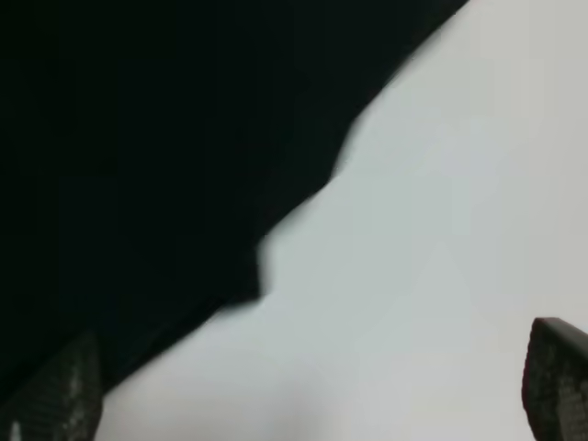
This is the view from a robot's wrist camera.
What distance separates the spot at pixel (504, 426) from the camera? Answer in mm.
Around 338 mm
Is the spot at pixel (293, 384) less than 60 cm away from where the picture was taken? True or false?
True
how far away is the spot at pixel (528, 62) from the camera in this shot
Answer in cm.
Around 25.4 cm
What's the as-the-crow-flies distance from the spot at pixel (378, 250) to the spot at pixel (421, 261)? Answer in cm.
Around 2.8 cm
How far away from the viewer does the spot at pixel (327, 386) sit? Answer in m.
Around 0.263 m
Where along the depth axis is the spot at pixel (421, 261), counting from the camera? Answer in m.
Around 0.269 m
